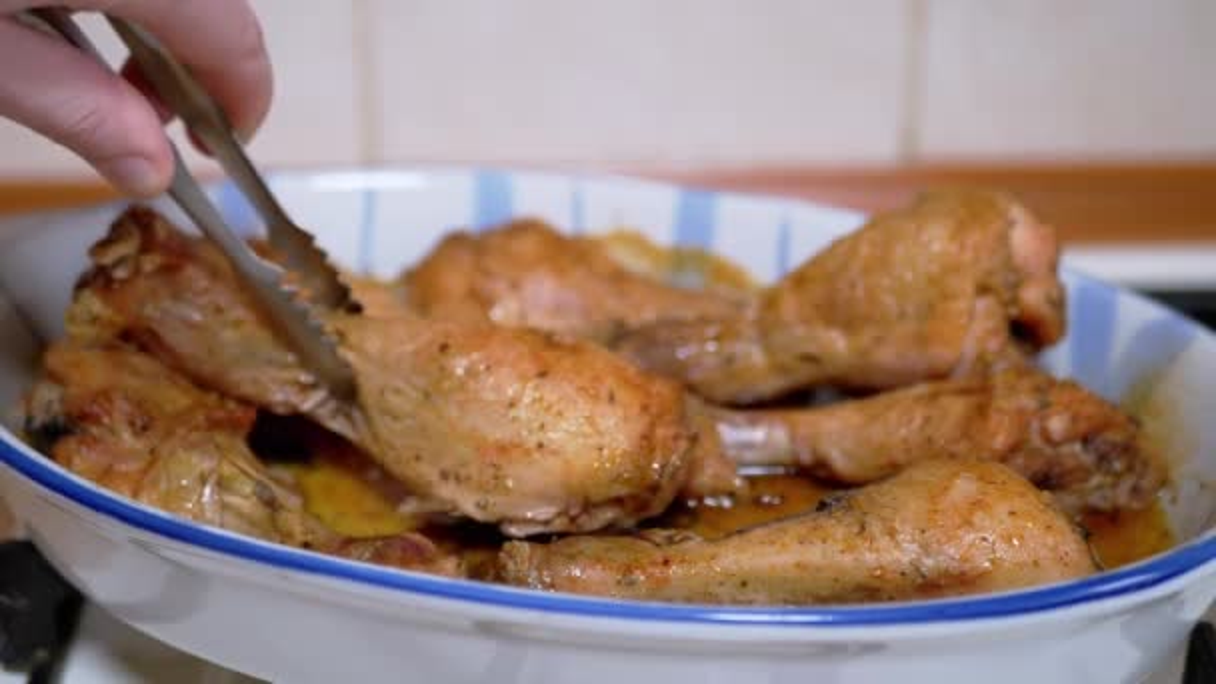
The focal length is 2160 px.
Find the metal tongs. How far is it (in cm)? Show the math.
Position in the image: (281, 233)
Edges: (109, 17), (353, 397)
Span in the image = √((353 − 109)² + (397 − 17)²) = 452 px
Physical span ≈ 9.5 cm
Distance from the camera = focal length × physical span / span in the image = 2160 × 9.5 / 452 = 45.4 cm
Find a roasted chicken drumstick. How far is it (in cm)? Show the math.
Position in the image: (417, 391)
Edges: (87, 277), (687, 481)
Span in the image = √((687 − 87)² + (481 − 277)²) = 634 px
Physical span ≈ 13.0 cm
Distance from the camera = focal length × physical span / span in the image = 2160 × 13.0 / 634 = 44.3 cm
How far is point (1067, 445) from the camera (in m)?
0.464
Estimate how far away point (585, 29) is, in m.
0.686
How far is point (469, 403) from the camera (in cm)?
43.9
